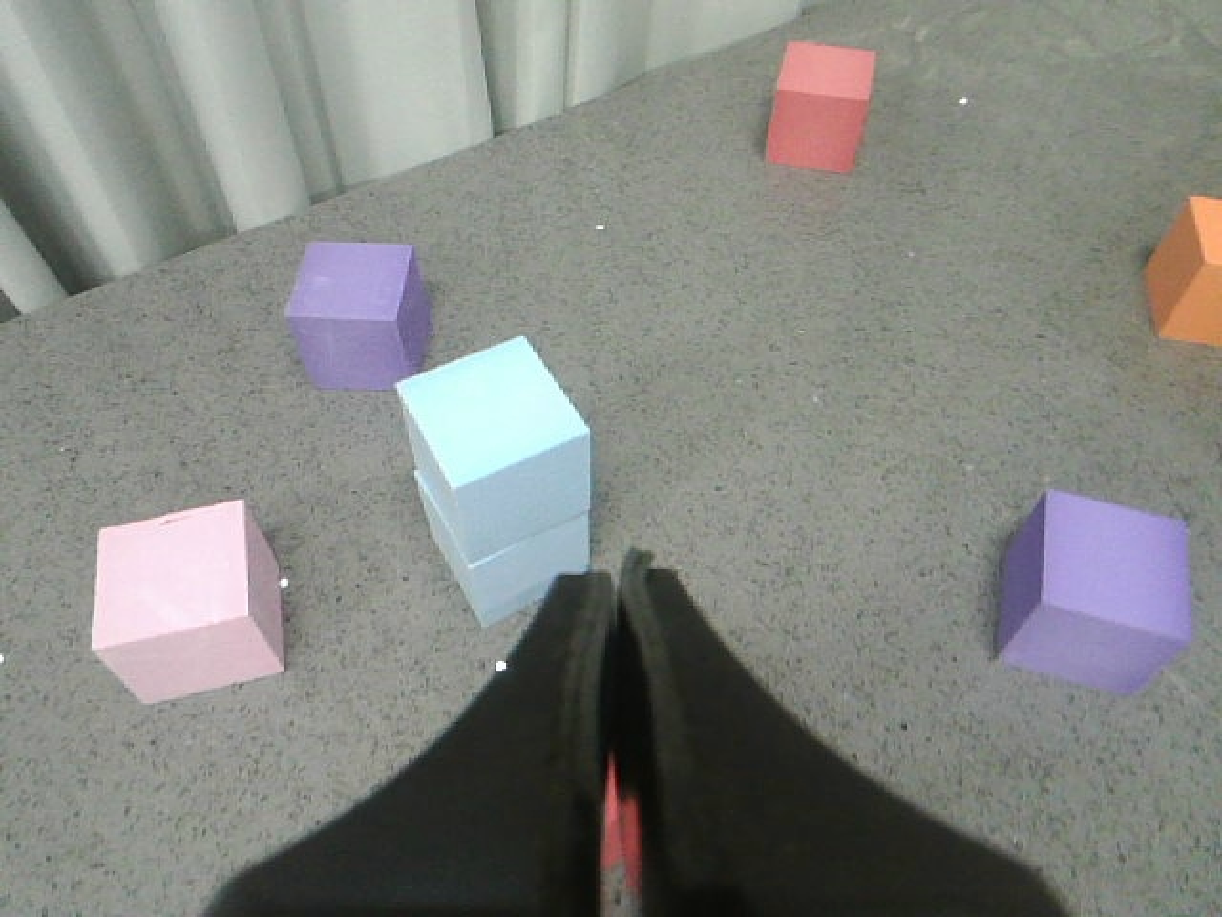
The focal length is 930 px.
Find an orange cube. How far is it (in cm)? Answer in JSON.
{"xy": [1188, 272], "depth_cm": 54.1}
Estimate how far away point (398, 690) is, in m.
0.429
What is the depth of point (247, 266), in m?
0.603
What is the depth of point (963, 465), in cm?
51.1
